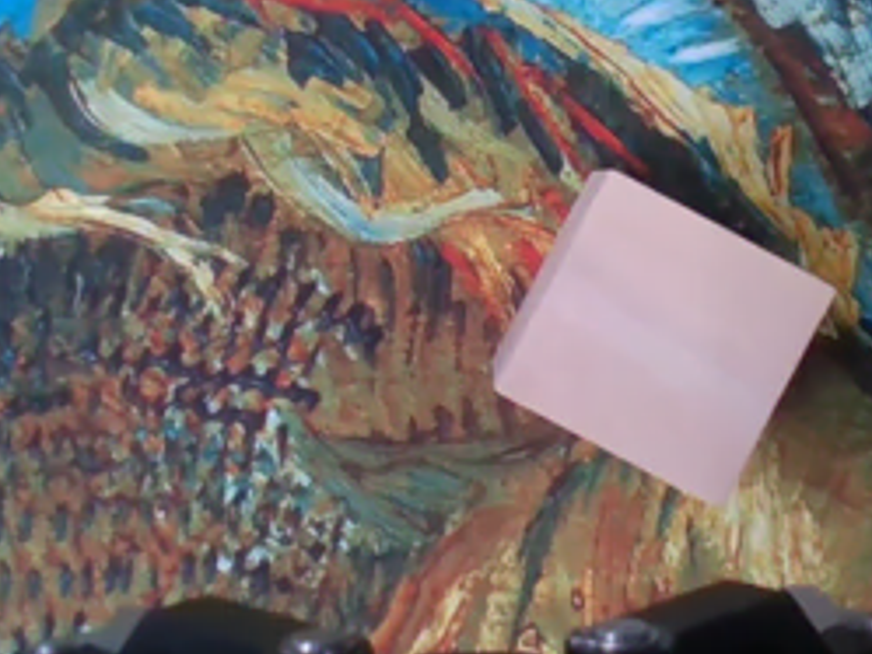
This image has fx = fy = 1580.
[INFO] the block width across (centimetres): 6
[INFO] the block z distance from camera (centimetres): 36
